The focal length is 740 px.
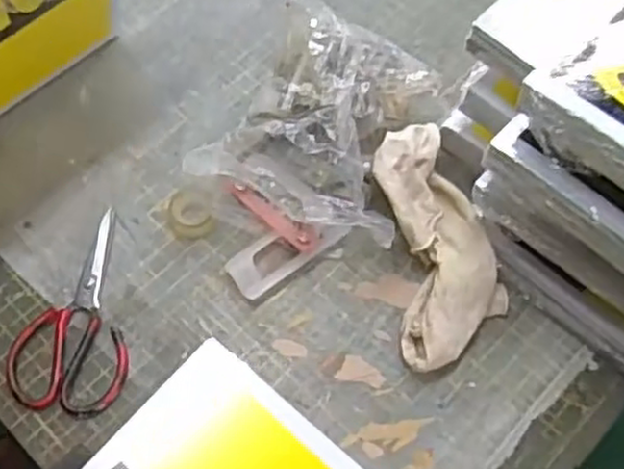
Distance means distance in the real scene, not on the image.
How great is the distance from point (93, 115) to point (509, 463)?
0.56 m

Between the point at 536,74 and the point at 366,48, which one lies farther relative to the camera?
the point at 366,48

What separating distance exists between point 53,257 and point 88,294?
0.07 m

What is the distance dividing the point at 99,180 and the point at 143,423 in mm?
287

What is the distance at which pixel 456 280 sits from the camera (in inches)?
26.70

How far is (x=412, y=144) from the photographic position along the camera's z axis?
0.73 m

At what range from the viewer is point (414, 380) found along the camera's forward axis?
0.69 m

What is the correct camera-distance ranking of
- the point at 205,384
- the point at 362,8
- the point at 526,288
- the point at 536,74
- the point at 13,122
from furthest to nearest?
1. the point at 362,8
2. the point at 13,122
3. the point at 526,288
4. the point at 205,384
5. the point at 536,74

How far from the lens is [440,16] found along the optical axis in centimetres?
90.7

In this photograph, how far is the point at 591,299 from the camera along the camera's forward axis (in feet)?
2.25

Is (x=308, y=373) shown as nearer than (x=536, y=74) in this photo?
No

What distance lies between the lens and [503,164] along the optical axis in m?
0.62

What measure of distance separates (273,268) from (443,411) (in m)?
0.22

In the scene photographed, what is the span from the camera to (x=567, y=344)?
709mm

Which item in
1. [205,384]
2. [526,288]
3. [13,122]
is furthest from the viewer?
[13,122]

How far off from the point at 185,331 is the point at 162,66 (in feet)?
1.11

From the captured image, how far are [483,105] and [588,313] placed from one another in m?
0.21

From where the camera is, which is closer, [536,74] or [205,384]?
[536,74]

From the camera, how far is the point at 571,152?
1.889 ft

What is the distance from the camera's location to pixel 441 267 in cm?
69.3

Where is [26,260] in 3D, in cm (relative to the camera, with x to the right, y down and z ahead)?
(-29.1, 2.6, 73.7)

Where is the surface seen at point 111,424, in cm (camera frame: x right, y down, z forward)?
(-18.1, 17.1, 65.2)

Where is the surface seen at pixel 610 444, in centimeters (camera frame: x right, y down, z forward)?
(26.1, 18.5, 66.4)
